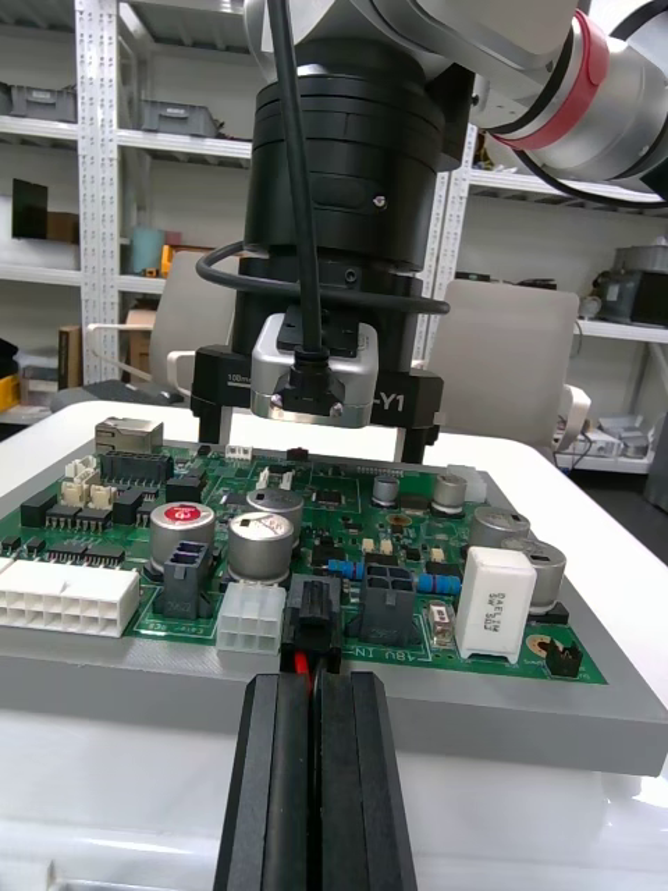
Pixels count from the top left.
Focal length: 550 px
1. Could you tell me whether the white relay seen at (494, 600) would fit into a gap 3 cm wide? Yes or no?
Yes
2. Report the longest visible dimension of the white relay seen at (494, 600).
Around 2.6 cm, longest side.
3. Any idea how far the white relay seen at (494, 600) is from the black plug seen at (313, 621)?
They're about 4.3 cm apart.
